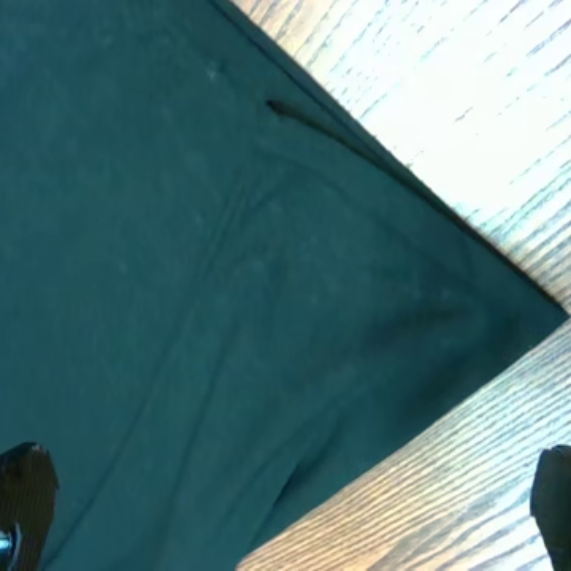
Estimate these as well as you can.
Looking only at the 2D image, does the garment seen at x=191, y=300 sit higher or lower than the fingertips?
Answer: higher
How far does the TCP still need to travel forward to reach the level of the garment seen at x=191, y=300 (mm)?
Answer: 172 millimeters
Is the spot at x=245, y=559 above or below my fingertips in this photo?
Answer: below
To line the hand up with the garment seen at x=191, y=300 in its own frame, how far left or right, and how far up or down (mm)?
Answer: left 55 millimeters and down 50 millimeters
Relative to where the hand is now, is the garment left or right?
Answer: left
